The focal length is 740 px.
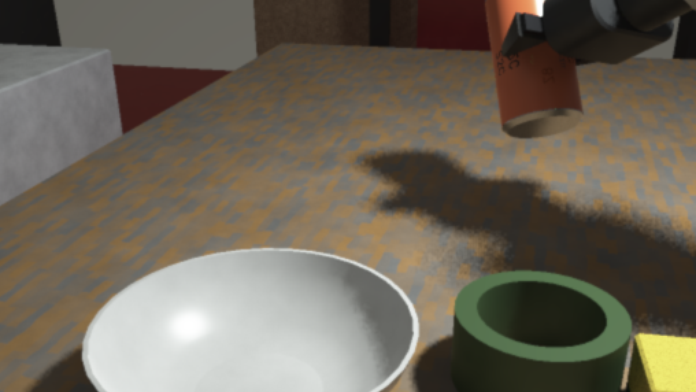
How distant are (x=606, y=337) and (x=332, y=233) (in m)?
0.293

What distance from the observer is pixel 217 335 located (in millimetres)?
493

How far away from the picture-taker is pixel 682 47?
261.1 centimetres

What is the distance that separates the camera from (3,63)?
1.277 metres

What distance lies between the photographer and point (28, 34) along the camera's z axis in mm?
1872

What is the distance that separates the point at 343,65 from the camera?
1273mm

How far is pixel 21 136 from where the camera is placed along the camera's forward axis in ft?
3.817

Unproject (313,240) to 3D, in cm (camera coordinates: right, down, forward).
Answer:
(-3.1, 3.9, 64.9)

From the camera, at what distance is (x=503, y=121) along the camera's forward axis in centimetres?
62.2

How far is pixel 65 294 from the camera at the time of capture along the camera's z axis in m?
0.566

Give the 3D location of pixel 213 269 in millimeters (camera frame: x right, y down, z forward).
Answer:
(-94, 51, 508)
